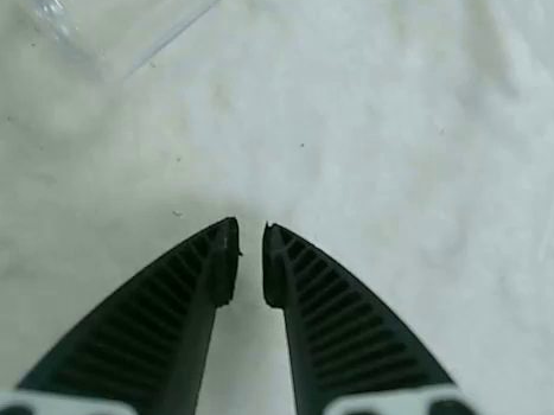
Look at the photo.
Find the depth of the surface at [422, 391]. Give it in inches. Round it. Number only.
3
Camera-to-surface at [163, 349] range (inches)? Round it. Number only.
4
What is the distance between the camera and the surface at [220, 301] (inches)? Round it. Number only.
5
